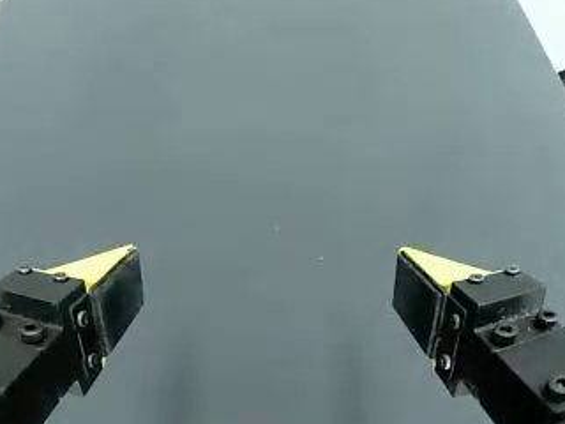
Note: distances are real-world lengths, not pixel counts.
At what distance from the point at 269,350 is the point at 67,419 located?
156 mm

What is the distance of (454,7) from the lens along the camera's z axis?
36.1 cm

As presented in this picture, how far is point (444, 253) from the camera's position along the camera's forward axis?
0.263 metres

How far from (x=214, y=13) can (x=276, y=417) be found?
363 mm

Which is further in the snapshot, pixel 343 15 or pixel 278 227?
pixel 343 15

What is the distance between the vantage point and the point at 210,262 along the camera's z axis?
25.4cm

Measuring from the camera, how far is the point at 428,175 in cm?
28.4

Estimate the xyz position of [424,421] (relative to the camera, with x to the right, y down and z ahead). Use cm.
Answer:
(9.8, 15.3, 22.1)

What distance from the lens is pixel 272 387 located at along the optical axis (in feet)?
0.747

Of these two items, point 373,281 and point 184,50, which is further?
point 184,50

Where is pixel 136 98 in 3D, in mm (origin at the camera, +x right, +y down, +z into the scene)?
(-127, -95, 297)

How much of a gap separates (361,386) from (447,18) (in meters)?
0.377

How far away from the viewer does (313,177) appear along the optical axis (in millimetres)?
280

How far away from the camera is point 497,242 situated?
266 mm

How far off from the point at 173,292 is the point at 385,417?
0.168 m

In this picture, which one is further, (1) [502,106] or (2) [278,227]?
(1) [502,106]

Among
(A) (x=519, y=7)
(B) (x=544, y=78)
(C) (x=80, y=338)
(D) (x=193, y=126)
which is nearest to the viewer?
(C) (x=80, y=338)

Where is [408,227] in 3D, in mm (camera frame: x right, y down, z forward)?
(93, 14, 269)

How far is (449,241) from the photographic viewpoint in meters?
0.266

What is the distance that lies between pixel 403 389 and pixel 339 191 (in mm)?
154

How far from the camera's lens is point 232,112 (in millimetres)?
296

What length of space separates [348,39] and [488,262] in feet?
0.790

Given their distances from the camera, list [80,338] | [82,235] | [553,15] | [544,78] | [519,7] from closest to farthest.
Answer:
[80,338]
[82,235]
[544,78]
[519,7]
[553,15]
